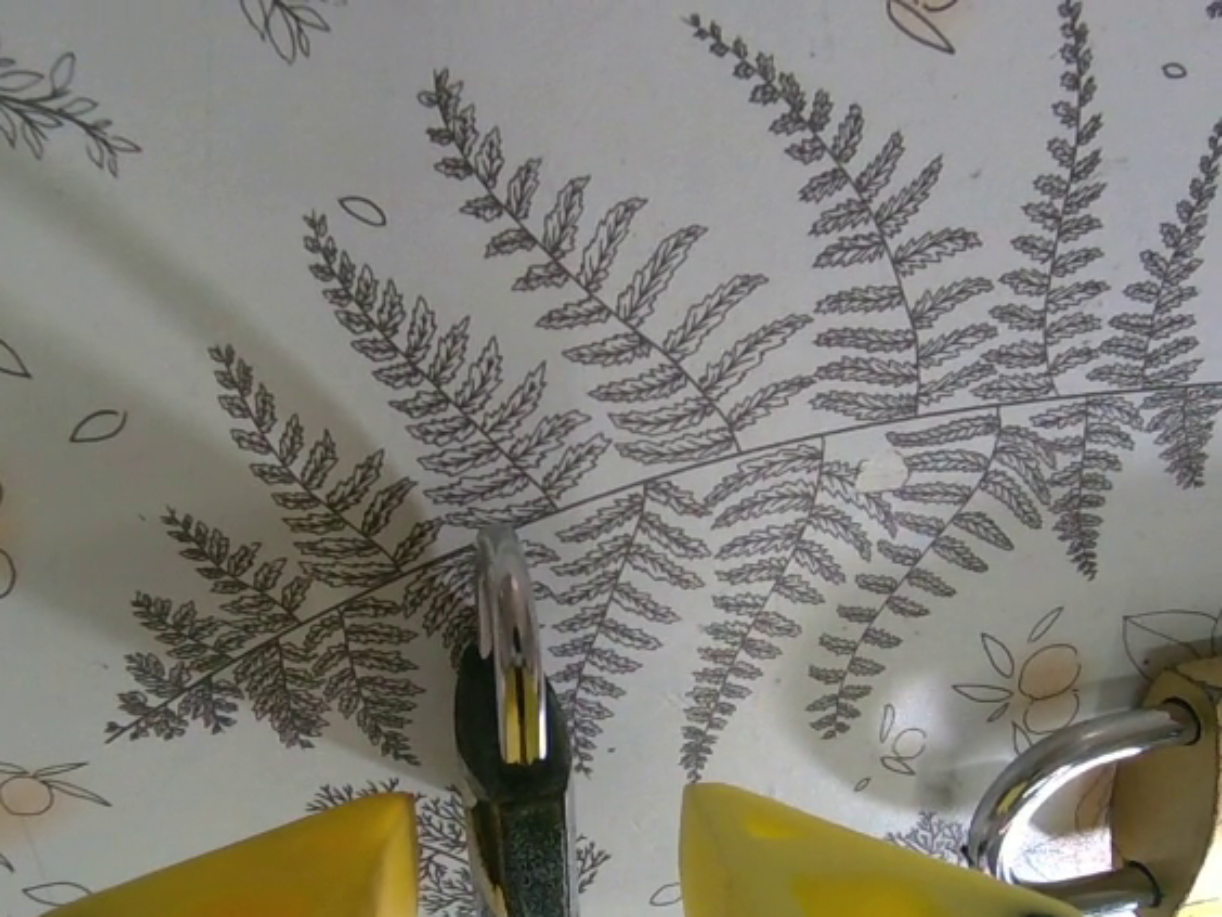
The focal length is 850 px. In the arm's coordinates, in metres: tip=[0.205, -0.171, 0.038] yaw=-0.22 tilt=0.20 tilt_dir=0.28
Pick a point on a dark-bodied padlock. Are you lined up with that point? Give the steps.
Dark-bodied padlock: at (512, 727)
Spot straight below the gripper: (542, 796)
Error right in the image ≈ -0.003 m
Error up in the image ≈ 0.008 m
Image right, in the arm's axes = (cos(yaw), sin(yaw)) = (cos(-0.22), sin(-0.22)) = (0.976, -0.218)
Image up, in the arm's axes = (-sin(yaw), cos(yaw)) = (0.218, 0.976)
Move = error right × image right + error up × image up = -0.003 × (0.976, -0.218) + 0.008 × (0.218, 0.976) = (-0.001, 0.008) m
Goal = tip + move = (0.205, -0.171) + (-0.001, 0.008) = (0.204, -0.163) m
Length of the move = √((-0.001)² + 0.008²) = 0.008 m
Lined up (within 0.02 m)? 0.008 < 0.02, so yes
